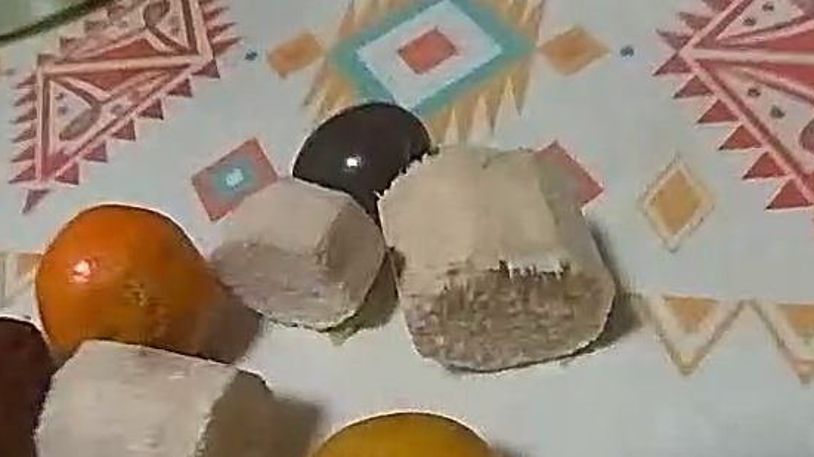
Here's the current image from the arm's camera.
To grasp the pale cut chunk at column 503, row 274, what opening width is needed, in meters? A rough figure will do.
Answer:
Roughly 0.03 meters.
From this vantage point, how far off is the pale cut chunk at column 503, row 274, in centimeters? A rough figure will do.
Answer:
Roughly 13 centimeters.
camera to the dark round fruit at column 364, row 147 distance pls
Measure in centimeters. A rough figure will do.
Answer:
Roughly 17 centimeters.
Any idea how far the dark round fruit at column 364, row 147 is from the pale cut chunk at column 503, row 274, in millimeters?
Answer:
Roughly 46 millimeters.
